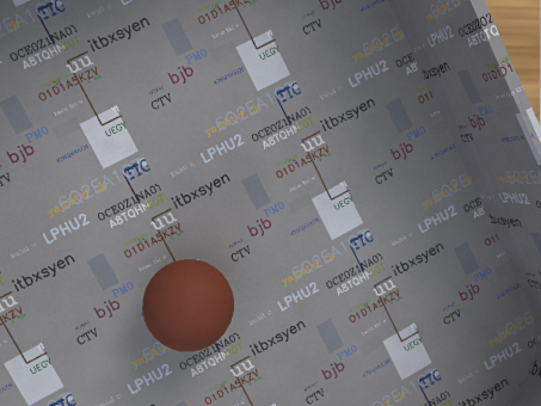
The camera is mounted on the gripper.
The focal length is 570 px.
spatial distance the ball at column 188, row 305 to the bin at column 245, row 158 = 7.1 cm
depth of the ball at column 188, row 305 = 20.9 cm
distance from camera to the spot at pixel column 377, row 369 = 26.2 cm
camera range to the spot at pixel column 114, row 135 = 23.6 cm
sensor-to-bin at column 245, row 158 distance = 24.7 cm
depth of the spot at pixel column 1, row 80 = 22.7 cm
